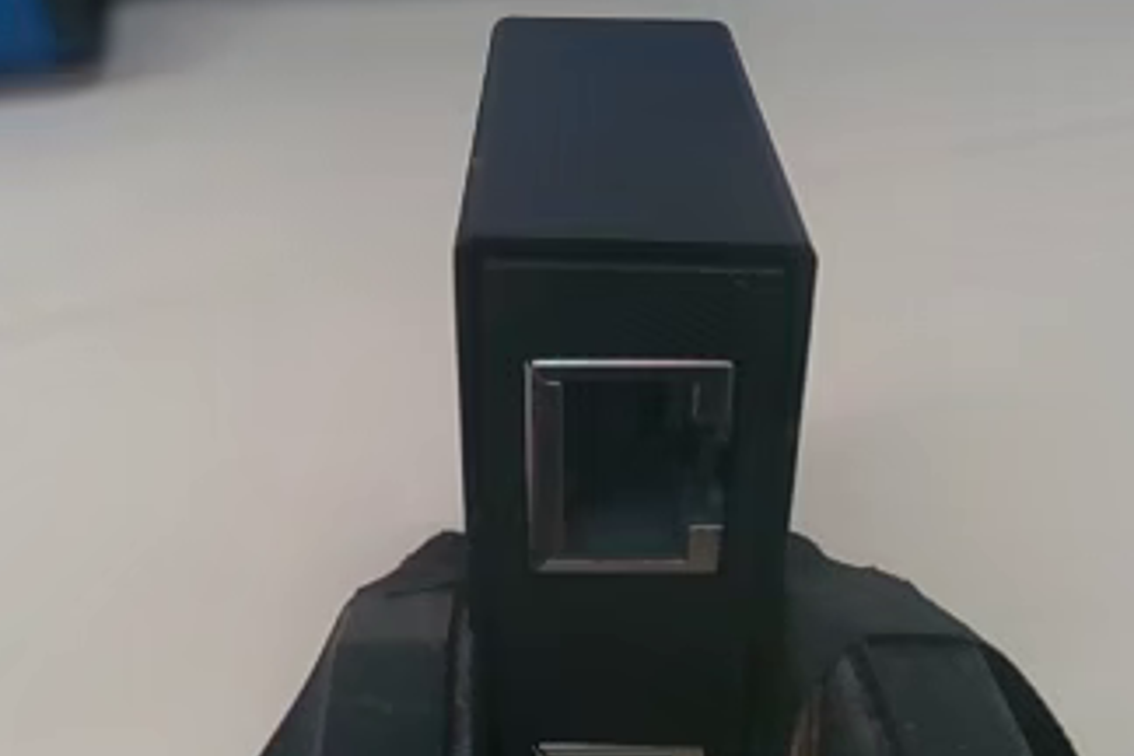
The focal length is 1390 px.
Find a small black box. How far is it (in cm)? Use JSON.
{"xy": [631, 239], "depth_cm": 7.4}
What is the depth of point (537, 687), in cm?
8.4
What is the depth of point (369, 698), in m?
0.072
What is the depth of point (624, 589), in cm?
8.2
